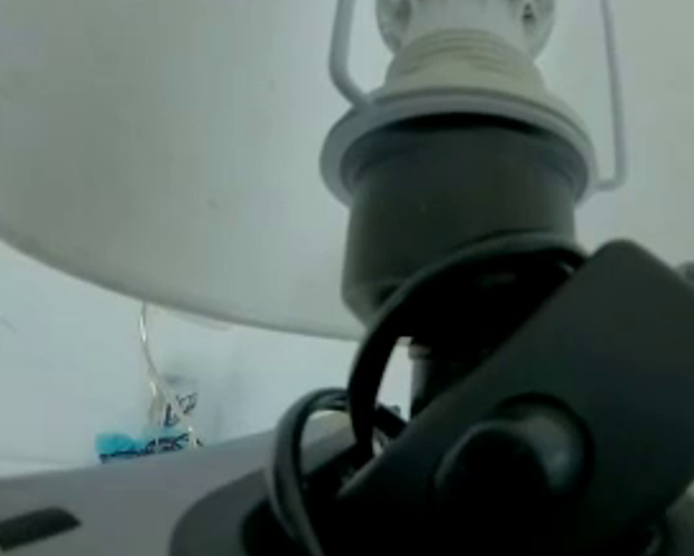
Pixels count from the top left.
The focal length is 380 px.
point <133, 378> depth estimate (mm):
663
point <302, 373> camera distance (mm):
699
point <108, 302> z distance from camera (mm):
630
